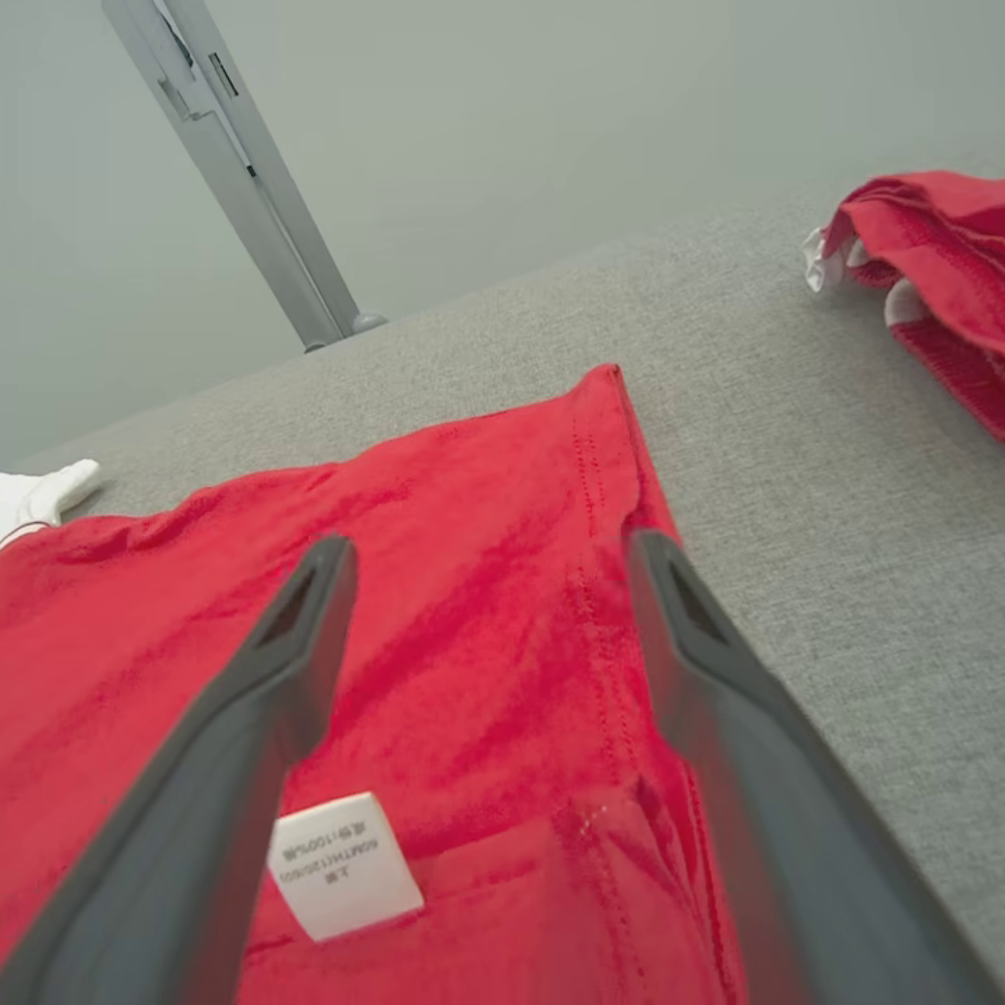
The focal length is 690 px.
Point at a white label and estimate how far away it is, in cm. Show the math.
Position in the image: (337, 863)
Edges: (282, 894), (395, 842)
Apparent span = sqrt((395 - 282)^2 + (894 - 842)^2) = 124 px
Real span ≈ 2.6 cm
Distance = focal length * real span / apparent span = 690 * 2.6 / 124 = 14.5 cm
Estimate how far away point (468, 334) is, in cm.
35.5
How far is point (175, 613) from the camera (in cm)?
25.0
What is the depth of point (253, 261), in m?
0.693
